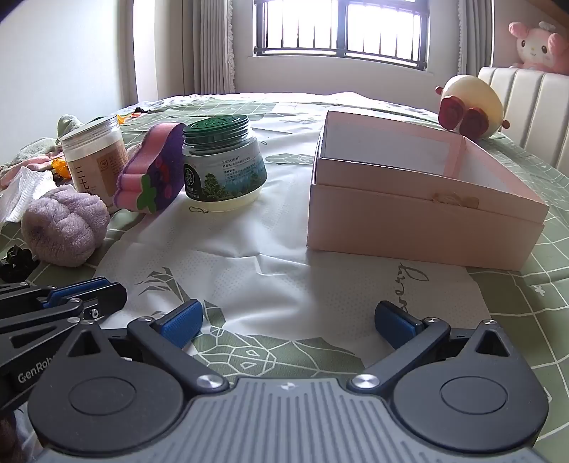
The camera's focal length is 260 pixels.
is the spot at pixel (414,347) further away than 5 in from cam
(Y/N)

N

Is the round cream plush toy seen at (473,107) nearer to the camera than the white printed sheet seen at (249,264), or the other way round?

the white printed sheet

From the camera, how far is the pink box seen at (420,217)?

0.161 m

